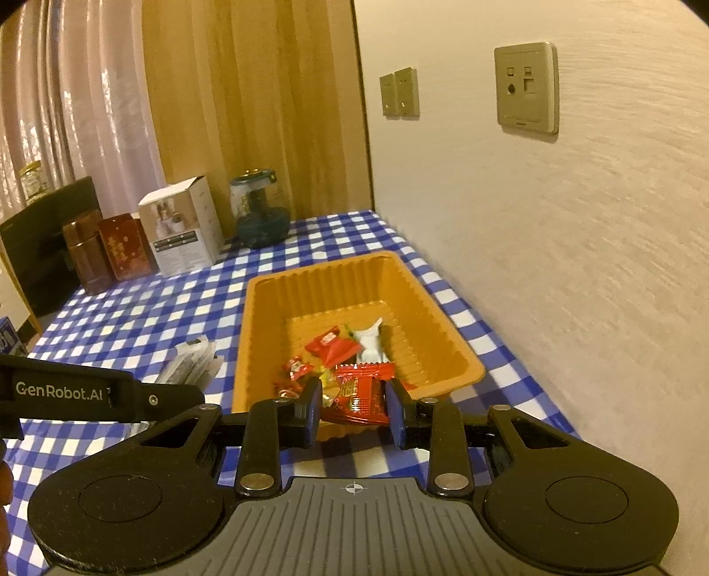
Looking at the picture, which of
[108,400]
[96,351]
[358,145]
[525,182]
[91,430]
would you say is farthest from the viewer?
[358,145]

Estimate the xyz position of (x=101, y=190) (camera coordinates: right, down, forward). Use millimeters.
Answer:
(-1339, -621, 1305)

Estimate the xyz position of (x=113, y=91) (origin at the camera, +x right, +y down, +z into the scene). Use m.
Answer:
(-1.186, -1.066, 1.045)

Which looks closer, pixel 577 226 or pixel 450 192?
pixel 577 226

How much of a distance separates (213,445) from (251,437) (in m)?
0.013

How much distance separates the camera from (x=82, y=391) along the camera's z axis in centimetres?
7.9

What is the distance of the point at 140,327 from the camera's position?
1.685 feet

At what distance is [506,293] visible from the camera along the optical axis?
14.27 inches

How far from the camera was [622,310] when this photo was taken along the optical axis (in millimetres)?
194

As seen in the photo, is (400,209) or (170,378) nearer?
(170,378)

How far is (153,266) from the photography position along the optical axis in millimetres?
704

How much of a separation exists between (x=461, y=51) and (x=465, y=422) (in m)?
0.408

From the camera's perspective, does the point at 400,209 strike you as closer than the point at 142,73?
Yes

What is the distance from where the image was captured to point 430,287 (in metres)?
0.501

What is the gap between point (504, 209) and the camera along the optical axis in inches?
12.85

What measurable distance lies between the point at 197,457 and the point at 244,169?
0.791 meters

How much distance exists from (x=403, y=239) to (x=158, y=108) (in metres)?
0.660

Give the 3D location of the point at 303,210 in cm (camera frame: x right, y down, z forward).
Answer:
(-12.7, -24.7, 81.7)

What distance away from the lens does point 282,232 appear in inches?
28.37

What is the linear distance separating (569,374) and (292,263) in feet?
1.701

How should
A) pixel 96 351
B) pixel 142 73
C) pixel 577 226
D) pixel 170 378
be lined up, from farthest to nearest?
pixel 142 73, pixel 96 351, pixel 577 226, pixel 170 378

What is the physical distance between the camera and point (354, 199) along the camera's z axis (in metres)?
0.835

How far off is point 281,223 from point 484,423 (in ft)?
2.273
